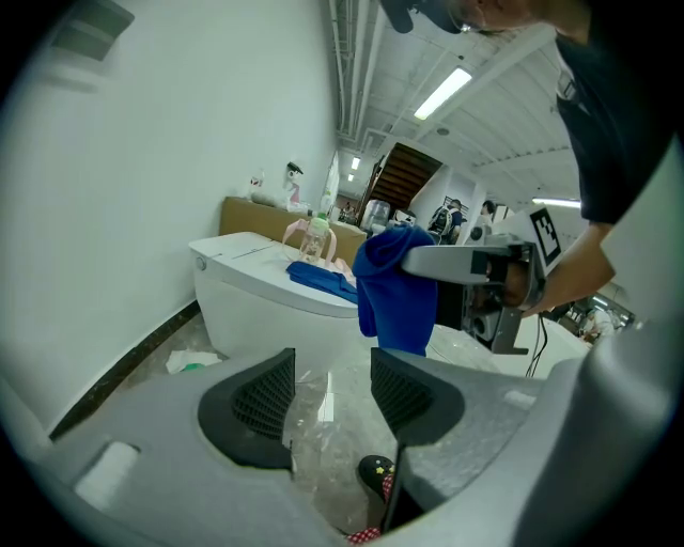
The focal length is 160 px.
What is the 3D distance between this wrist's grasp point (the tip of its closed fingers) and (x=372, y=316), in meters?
0.068

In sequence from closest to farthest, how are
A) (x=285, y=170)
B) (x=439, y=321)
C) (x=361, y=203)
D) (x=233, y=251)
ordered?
(x=439, y=321), (x=233, y=251), (x=285, y=170), (x=361, y=203)

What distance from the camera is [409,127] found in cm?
236.6

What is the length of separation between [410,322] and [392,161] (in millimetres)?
4588

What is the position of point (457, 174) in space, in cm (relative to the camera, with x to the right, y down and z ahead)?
(292.6, -232.4, 302.8)

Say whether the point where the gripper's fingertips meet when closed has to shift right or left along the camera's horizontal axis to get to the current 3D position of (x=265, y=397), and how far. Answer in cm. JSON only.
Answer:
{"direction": "left", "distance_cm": 4.3}

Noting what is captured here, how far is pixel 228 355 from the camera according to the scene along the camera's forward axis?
0.591 metres

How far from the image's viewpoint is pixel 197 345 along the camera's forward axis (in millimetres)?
586

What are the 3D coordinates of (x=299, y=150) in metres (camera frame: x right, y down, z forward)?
(-0.416, -1.342, 1.530)

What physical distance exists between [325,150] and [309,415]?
3.509 m

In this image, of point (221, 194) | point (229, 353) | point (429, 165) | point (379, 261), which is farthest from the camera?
point (429, 165)

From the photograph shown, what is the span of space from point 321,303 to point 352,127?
148.27 inches

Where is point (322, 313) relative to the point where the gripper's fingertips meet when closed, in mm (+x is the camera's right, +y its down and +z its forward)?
(-50, 69, 336)

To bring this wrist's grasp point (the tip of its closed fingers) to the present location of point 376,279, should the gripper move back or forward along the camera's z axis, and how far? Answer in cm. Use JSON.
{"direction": "forward", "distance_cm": 2.9}

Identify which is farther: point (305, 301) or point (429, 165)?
point (429, 165)

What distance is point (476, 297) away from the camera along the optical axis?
155 mm

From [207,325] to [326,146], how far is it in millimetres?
3244

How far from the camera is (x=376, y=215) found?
4.104 metres

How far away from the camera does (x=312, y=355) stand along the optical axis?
1.732 ft

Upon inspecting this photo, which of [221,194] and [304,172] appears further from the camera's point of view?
[304,172]

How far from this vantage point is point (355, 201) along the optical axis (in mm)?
4528

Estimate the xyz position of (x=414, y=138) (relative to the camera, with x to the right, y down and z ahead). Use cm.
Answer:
(158.4, -272.4, 258.3)

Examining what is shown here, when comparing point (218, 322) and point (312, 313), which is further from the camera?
point (218, 322)

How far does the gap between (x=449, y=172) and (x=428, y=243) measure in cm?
439.8

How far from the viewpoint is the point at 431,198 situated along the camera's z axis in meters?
3.501

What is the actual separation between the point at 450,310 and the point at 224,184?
1.063m

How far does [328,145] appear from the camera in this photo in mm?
2695
